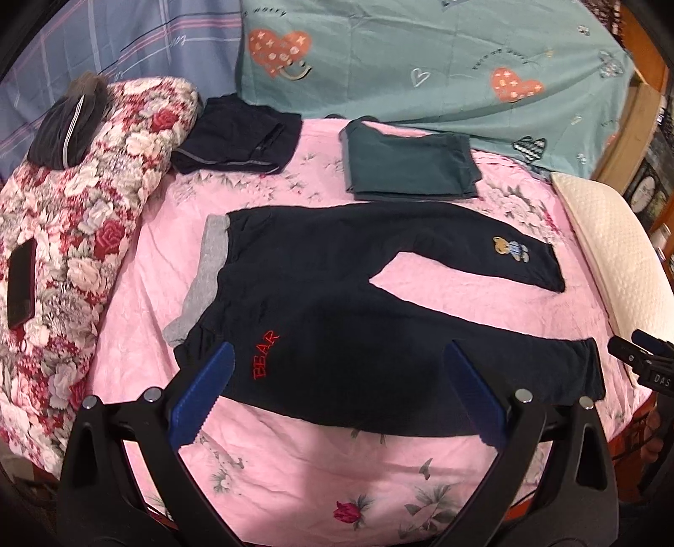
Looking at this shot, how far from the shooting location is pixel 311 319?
11.57 inches

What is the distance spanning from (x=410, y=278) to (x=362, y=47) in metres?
0.517

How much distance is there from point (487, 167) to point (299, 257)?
0.559 m

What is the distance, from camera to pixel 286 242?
0.357 meters

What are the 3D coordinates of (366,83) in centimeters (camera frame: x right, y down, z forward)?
(7.0, -43.9, 50.2)

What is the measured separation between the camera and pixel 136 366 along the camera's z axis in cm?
24.4

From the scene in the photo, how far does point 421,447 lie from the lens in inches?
8.76

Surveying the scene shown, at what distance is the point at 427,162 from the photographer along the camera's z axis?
17.74 inches

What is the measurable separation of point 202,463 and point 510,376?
388mm

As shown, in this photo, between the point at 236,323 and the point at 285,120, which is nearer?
the point at 236,323

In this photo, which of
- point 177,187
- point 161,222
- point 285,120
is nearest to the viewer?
point 161,222

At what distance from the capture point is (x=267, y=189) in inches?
17.46

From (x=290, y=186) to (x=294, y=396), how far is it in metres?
0.358

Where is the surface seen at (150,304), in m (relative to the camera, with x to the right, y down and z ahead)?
(-0.267, 0.053, 0.298)

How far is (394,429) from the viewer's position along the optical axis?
23.3 cm

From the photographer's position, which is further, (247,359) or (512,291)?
(512,291)

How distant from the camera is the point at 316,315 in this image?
29.8cm

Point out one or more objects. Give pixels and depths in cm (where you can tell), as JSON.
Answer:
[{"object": "teal heart-print cover", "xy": [421, 55], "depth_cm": 42.4}, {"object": "grey waistband", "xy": [207, 269], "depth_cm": 31.5}, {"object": "phone", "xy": [21, 290]}, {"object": "floral quilt", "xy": [76, 236]}, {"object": "pink bedsheet", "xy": [295, 476], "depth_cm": 19.8}, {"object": "folded dark garment", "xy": [240, 139], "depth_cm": 45.9}]
